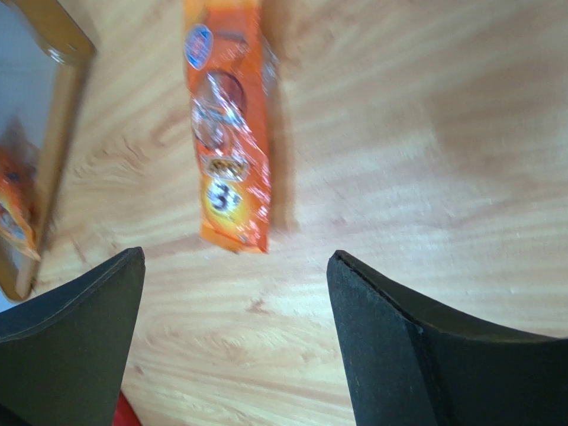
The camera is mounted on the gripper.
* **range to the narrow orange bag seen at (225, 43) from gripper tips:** 13.4 cm
